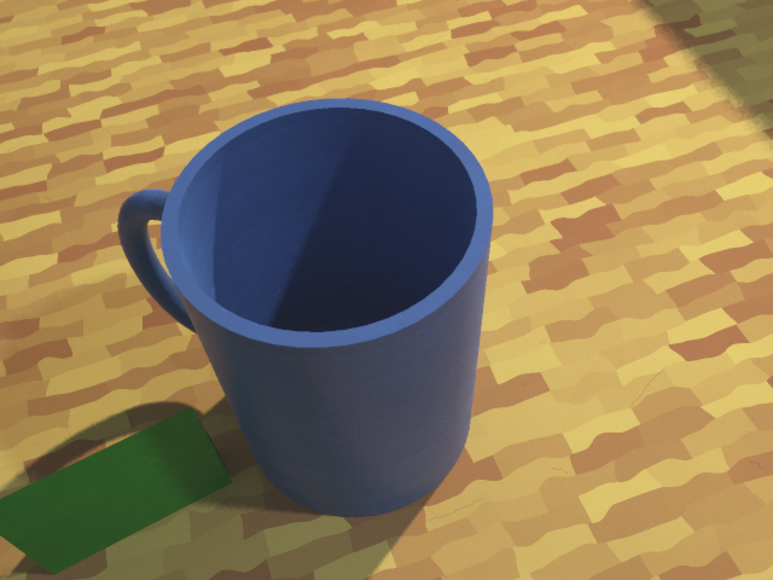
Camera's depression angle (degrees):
54
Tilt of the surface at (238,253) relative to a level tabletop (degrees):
90
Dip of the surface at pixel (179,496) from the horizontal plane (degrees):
90
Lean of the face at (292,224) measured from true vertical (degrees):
0
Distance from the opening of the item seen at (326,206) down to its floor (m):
0.114
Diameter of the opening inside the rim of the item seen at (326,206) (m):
0.083
